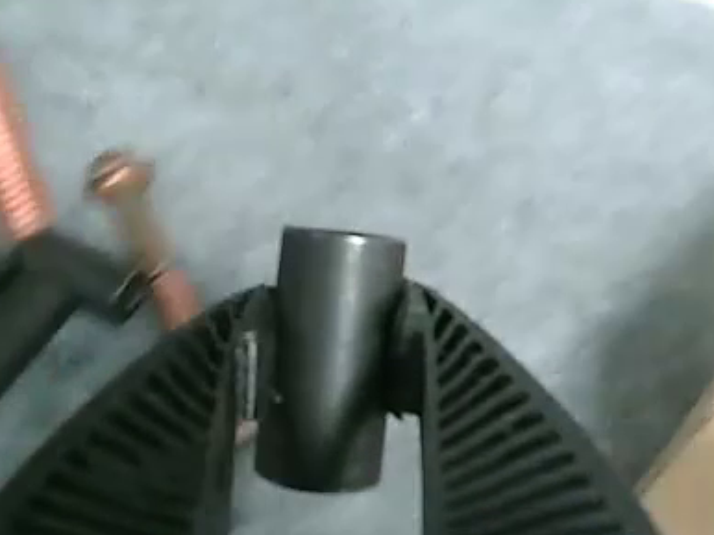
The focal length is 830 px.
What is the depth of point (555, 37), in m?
0.376
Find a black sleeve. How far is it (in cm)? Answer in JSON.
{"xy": [322, 365], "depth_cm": 12.1}
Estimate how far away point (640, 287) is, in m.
0.271
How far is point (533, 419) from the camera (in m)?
0.097
